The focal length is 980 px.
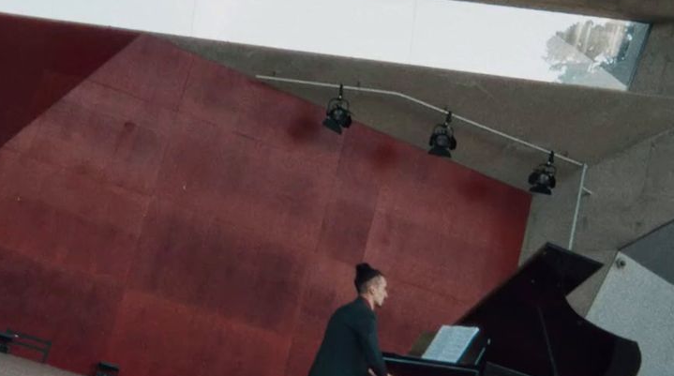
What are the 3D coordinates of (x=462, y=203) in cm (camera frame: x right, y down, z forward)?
(151, 19, 1183)

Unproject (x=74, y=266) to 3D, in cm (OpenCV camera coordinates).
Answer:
(-275, 83, 1030)

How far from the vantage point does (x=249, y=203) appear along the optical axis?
434 inches

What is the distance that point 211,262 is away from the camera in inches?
426

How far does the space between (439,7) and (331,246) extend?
293cm

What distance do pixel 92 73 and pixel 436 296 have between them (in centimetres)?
462

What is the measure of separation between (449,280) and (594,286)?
189 cm

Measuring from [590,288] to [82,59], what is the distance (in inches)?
232

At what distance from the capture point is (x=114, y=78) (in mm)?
10620

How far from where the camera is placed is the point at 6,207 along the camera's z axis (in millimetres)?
10079

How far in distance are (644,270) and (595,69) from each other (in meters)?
2.14

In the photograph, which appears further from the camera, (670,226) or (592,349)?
(670,226)

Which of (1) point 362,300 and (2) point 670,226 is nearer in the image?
(1) point 362,300

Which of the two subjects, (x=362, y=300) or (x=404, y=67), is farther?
(x=404, y=67)

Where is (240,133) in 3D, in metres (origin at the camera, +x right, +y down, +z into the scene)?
(-1.08, -0.60, 11.04)

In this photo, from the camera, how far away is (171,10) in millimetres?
10784

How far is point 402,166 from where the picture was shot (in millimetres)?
11662

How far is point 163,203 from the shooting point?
35.2 ft

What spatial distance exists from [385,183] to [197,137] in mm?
2276

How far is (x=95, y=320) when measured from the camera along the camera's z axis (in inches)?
405

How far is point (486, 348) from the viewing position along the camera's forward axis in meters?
5.07
